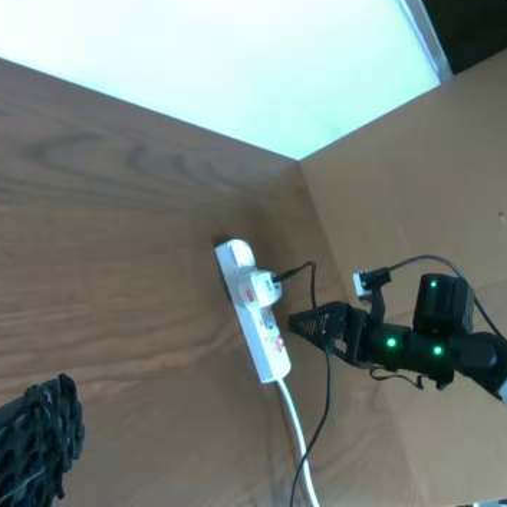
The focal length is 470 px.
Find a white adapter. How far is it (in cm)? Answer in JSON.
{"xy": [253, 289], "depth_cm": 63.1}
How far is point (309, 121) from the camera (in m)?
0.899
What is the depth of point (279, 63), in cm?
66.2
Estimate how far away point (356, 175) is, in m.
1.023
